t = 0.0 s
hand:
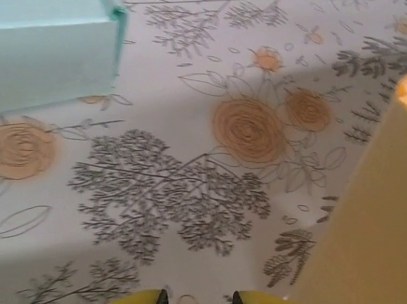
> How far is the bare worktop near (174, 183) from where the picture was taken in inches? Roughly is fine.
6 in
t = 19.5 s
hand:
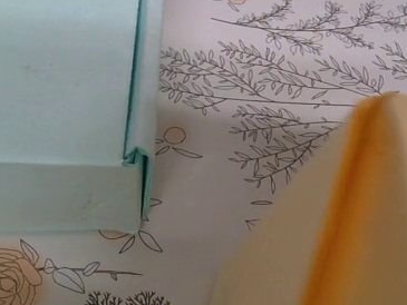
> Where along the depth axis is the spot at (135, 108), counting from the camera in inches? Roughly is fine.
5 in
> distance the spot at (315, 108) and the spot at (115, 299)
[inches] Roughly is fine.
4 in
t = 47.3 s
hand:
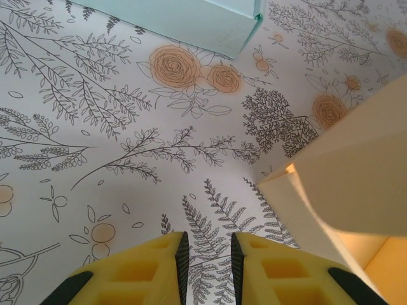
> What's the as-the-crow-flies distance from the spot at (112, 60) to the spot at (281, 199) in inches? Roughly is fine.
6 in
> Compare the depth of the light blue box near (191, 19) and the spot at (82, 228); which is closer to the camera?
The spot at (82, 228)
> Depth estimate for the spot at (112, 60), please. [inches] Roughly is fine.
7 in
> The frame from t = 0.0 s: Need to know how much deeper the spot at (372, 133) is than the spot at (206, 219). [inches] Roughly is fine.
2 in
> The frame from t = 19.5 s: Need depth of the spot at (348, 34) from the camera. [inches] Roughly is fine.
8 in
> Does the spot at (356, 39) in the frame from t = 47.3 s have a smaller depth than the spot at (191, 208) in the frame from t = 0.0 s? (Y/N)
N
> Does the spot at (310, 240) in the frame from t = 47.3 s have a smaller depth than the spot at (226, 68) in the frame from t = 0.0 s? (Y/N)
Y
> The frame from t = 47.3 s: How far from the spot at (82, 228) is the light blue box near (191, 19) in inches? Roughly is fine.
6 in
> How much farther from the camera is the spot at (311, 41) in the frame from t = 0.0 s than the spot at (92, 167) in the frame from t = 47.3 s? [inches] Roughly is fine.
3 in
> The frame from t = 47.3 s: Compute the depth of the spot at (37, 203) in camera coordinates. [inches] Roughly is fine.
5 in
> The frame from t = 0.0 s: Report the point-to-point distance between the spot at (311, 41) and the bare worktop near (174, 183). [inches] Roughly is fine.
6 in
